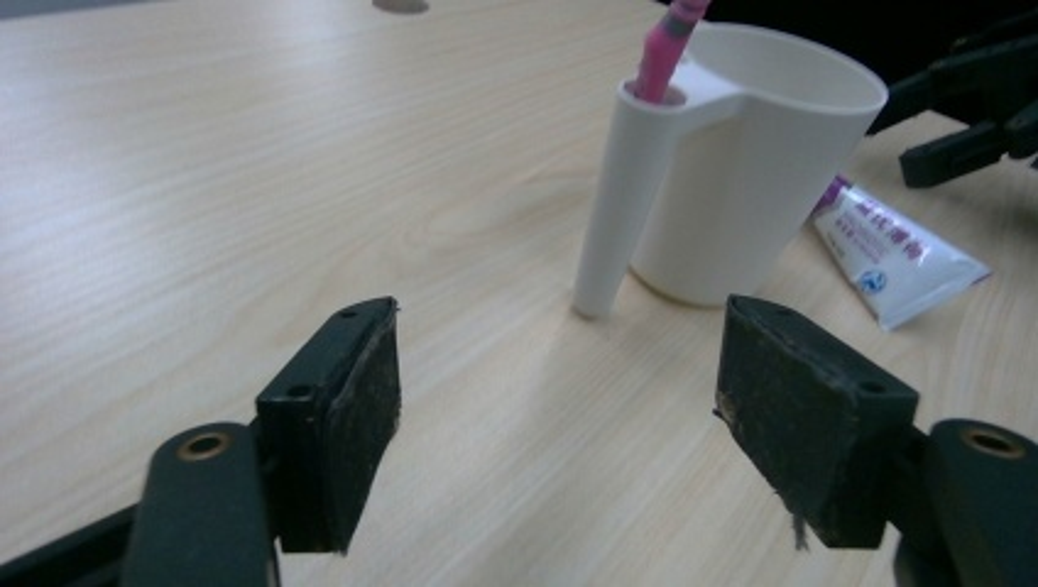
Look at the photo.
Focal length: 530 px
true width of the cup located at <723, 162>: 0.140 meters
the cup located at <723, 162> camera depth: 0.186 meters
